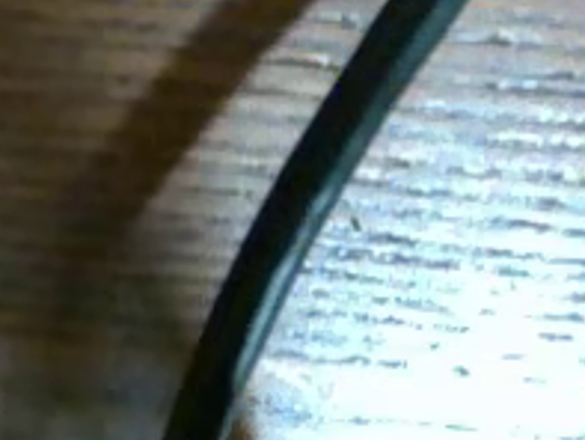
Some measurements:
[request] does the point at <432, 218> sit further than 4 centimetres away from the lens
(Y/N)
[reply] Y.
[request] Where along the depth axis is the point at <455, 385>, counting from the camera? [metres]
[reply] 0.099 metres.
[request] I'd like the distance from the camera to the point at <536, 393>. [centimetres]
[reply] 10.1 centimetres.
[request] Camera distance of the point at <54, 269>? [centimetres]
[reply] 8.5 centimetres.
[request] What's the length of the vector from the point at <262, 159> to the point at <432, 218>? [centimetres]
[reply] 1.6 centimetres.
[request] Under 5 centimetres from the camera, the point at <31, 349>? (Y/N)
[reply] N.
